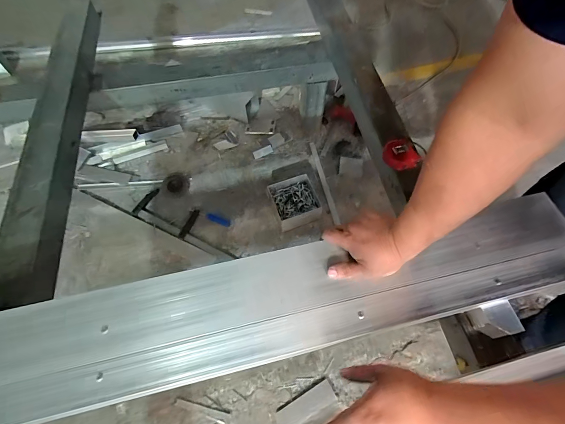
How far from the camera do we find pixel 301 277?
487 mm

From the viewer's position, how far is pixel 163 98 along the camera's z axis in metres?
1.046

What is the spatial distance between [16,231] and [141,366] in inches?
16.87

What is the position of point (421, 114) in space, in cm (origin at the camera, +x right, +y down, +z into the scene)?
(69.4, -48.5, 153.5)

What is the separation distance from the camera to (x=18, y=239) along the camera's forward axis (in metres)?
0.634

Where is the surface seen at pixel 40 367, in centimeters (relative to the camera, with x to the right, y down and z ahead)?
(-32.1, 20.7, 44.0)

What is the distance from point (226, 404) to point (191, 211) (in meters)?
0.622

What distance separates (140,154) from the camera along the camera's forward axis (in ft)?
4.186

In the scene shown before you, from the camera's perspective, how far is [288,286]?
18.91 inches

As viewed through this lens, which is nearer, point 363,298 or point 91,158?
point 363,298

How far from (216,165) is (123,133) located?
37.6cm

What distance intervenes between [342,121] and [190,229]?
2.712 ft

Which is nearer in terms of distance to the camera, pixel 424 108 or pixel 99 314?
pixel 99 314

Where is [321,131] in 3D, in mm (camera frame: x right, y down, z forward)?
(174, -352, 1369)

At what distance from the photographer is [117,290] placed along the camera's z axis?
479 millimetres

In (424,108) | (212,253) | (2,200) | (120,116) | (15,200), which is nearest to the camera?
(15,200)

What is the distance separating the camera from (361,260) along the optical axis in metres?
0.464

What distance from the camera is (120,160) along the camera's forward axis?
1258 millimetres

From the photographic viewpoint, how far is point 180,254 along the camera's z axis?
3.550 feet

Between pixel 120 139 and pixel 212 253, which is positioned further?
pixel 120 139

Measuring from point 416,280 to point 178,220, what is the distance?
88.2 centimetres

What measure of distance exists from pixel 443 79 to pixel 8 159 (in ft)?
6.516

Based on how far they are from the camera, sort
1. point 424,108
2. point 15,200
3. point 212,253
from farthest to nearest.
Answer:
point 424,108
point 212,253
point 15,200
